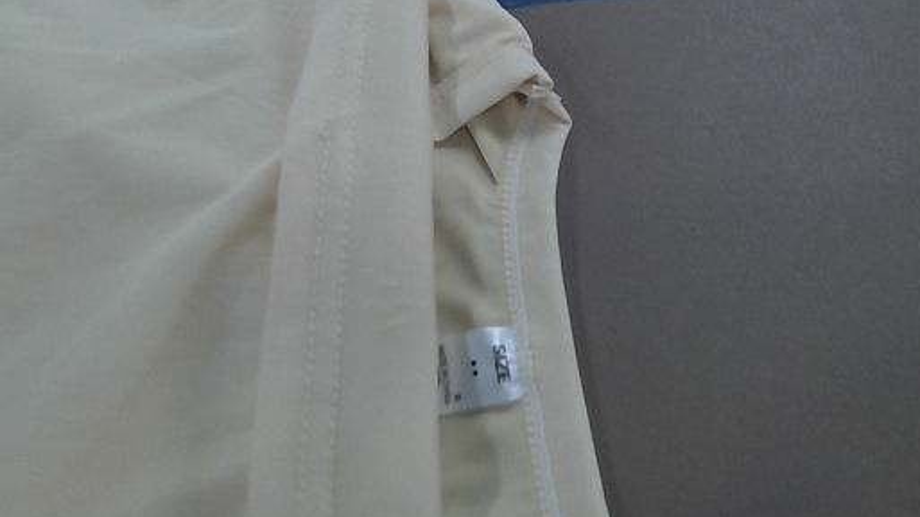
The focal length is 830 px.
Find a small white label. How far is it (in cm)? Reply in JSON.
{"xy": [476, 358], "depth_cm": 22.0}
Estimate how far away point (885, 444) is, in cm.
20.4
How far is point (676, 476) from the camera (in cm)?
20.4
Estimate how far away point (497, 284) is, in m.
0.231
